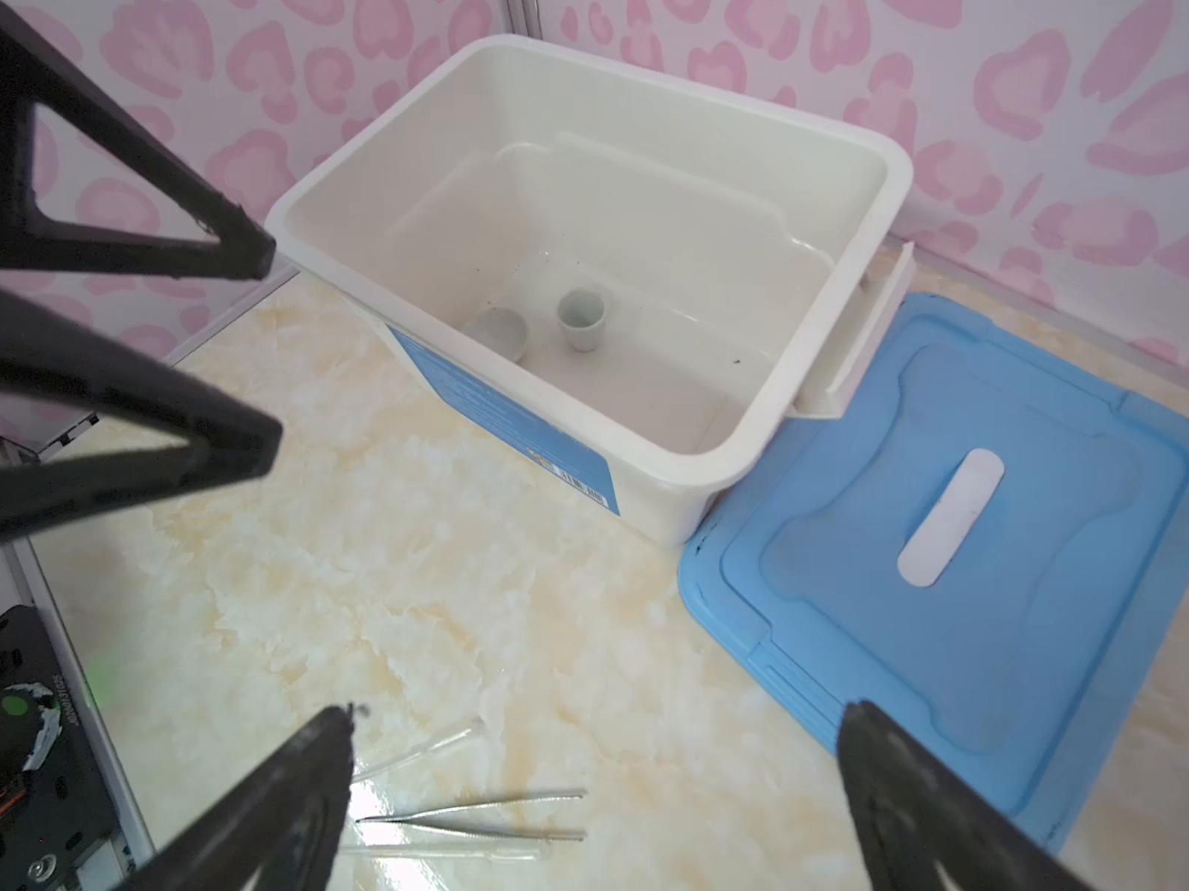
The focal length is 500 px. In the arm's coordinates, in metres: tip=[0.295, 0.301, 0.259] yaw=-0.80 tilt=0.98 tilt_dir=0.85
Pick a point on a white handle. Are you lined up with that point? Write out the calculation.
White handle: pixel (843, 360)
Spot straight below the gripper: (639, 741)
Error right in the picture: about 0.103 m
Error up in the picture: about 0.134 m
Picture right, in the arm's axes = (cos(yaw), sin(yaw)) = (cos(-0.80), sin(-0.80)) = (0.697, -0.717)
Picture up, in the arm's axes = (-sin(yaw), cos(yaw)) = (0.717, 0.697)
Move = error right * picture right + error up * picture up = 0.103 * (0.697, -0.717) + 0.134 * (0.717, 0.697) = (0.168, 0.020) m
Goal = tip + move = (0.295, 0.301) + (0.168, 0.020) = (0.463, 0.321) m
Length of the move = sqrt(0.168^2 + 0.020^2) = 0.169 m
Lined up (within 0.02 m)? 0.169 >= 0.02, so no
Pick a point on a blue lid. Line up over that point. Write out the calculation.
Blue lid: pixel (1007, 657)
Spot straight below the gripper: (639, 741)
Error right in the picture: about 0.223 m
Error up in the picture: about 0.037 m
Picture right, in the arm's axes = (cos(yaw), sin(yaw)) = (cos(-0.80), sin(-0.80)) = (0.697, -0.717)
Picture up, in the arm's axes = (-sin(yaw), cos(yaw)) = (0.717, 0.697)
Move = error right * picture right + error up * picture up = 0.223 * (0.697, -0.717) + 0.037 * (0.717, 0.697) = (0.182, -0.134) m
Goal = tip + move = (0.295, 0.301) + (0.182, -0.134) = (0.477, 0.167) m
Length of the move = sqrt(0.182^2 + (-0.134)^2) = 0.226 m
Lined up before the move (within 0.02 m)? 0.226 >= 0.02, so no
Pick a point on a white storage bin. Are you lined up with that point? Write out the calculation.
White storage bin: pixel (556, 171)
Spot straight below the gripper: (639, 741)
Error right in the picture: about -0.045 m
Error up in the picture: about 0.400 m
Picture right, in the arm's axes = (cos(yaw), sin(yaw)) = (cos(-0.80), sin(-0.80)) = (0.697, -0.717)
Picture up, in the arm's axes = (-sin(yaw), cos(yaw)) = (0.717, 0.697)
Move = error right * picture right + error up * picture up = -0.045 * (0.697, -0.717) + 0.400 * (0.717, 0.697) = (0.255, 0.311) m
Goal = tip + move = (0.295, 0.301) + (0.255, 0.311) = (0.550, 0.612) m
Length of the move = sqrt(0.255^2 + 0.311^2) = 0.402 m
Lined up (within 0.02 m)? 0.402 >= 0.02, so no
